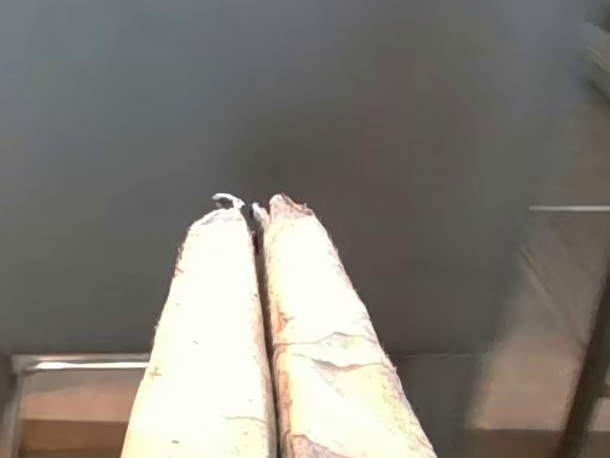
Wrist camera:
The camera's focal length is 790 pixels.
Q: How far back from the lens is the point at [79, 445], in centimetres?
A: 102.6
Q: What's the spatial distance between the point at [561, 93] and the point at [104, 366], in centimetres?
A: 94.7
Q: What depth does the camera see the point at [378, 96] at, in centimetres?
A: 32.8
